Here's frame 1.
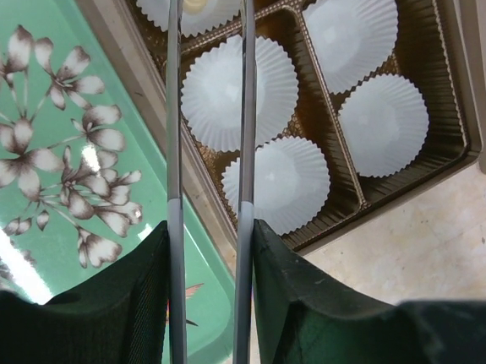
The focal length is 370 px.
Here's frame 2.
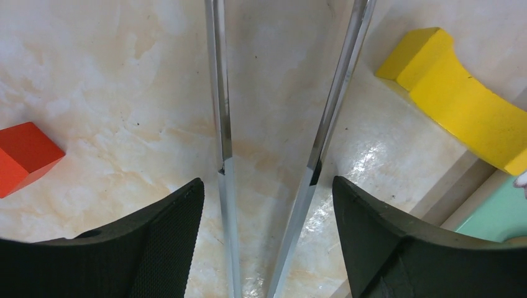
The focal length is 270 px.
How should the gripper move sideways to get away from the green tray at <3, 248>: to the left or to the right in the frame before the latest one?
right
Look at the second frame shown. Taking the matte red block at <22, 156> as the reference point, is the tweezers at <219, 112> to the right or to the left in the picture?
right
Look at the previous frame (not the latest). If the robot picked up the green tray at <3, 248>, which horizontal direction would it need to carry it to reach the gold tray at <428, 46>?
right
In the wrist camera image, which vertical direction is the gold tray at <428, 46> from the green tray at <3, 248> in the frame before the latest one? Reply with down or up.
up
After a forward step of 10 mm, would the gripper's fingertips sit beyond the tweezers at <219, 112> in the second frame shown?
no
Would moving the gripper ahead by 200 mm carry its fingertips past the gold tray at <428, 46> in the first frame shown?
yes
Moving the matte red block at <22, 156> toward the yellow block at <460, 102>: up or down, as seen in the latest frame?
up
